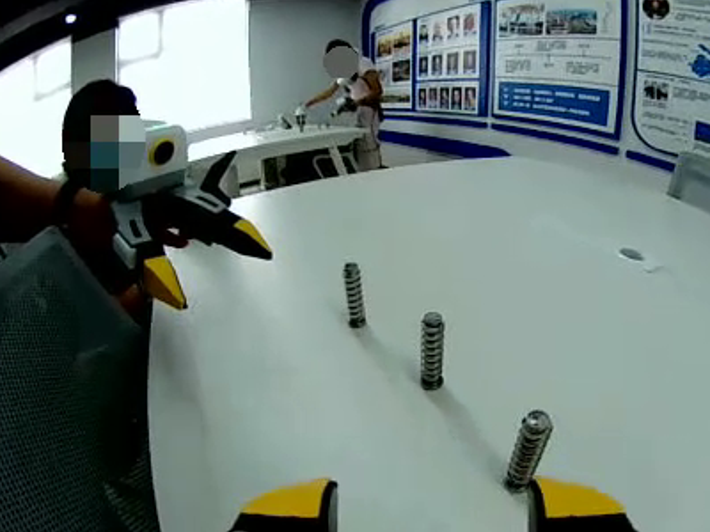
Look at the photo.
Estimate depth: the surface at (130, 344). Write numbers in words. Thirty-three centimetres.
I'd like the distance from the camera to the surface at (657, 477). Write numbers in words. Fourteen centimetres.
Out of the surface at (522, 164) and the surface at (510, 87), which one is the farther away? The surface at (510, 87).
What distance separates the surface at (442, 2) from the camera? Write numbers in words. Two hundred ninety-two centimetres.
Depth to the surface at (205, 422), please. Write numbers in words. Twenty-four centimetres.
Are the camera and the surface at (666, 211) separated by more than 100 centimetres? No.
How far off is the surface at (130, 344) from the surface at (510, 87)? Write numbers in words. Three hundred one centimetres.
